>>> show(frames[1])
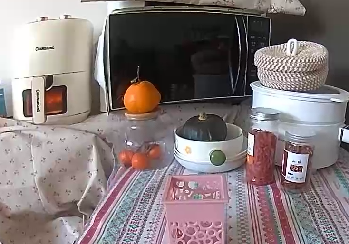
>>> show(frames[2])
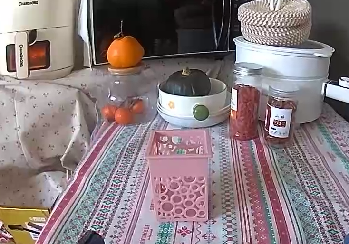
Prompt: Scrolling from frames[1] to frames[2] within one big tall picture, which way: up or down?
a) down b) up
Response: a

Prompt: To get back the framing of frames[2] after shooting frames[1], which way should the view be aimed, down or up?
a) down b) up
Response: a

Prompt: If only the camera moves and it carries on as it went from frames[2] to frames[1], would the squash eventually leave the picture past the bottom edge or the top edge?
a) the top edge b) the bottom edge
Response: b

